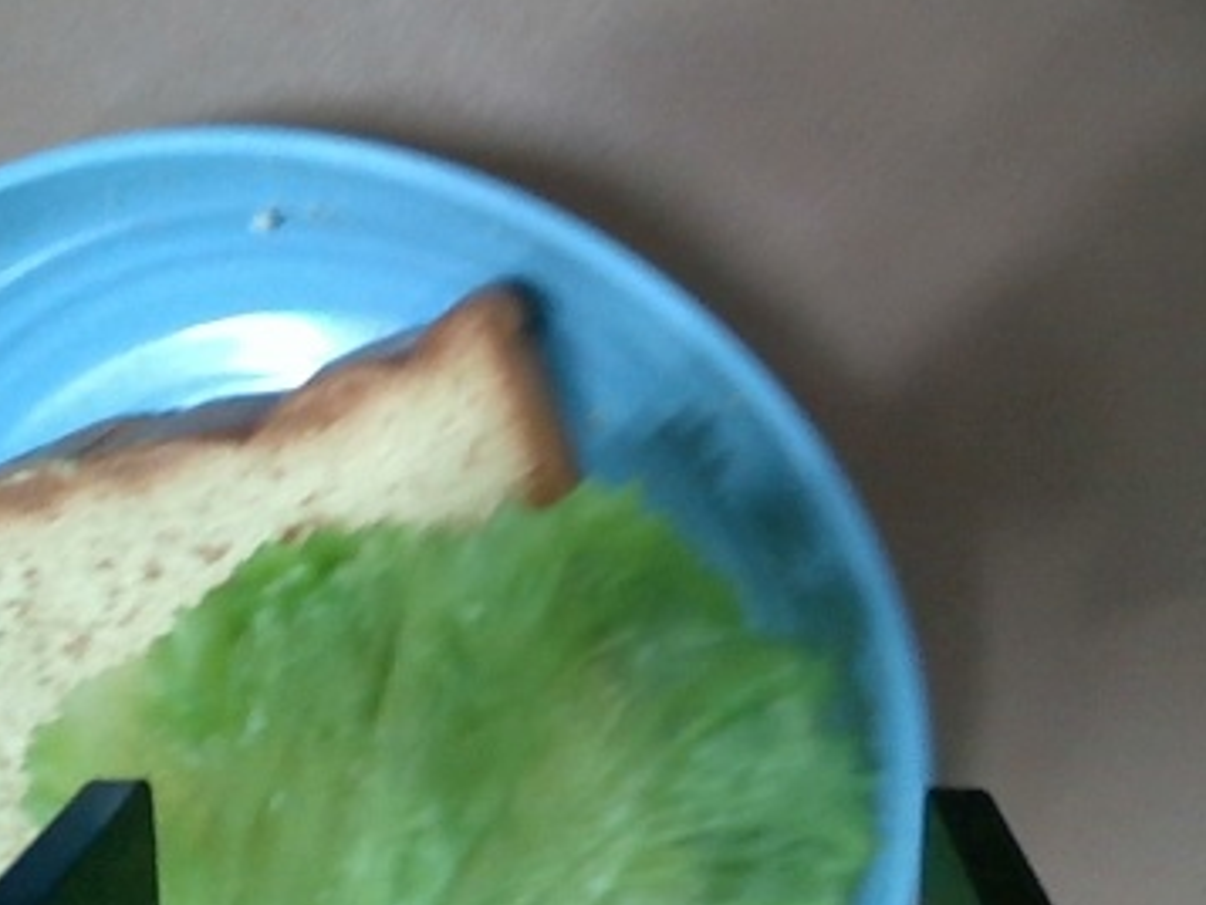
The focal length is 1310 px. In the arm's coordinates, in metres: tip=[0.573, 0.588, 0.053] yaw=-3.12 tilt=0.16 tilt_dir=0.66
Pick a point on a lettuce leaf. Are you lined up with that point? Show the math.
Lettuce leaf: pixel (467, 842)
Spot straight below the gripper: (576, 750)
Offset right in the picture ≈ -0.013 m
Offset up in the picture ≈ -0.010 m
Picture right, in the arm's axes = (cos(yaw), sin(yaw)) = (cos(-3.12), sin(-3.12)) = (-1.000, -0.022)
Picture up, in the arm's axes = (-sin(yaw), cos(yaw)) = (0.022, -1.000)
Move = offset right × picture right + offset up × picture up = -0.013 × (-1.000, -0.022) + (-0.010) × (0.022, -1.000) = (0.013, 0.010) m
Goal = tip + move = (0.573, 0.588) + (0.013, 0.010) = (0.586, 0.598) m
Distance to move = √(0.013² + 0.010²) = 0.016 m
Lined up (within 0.02 m)? 0.016 < 0.02, so yes
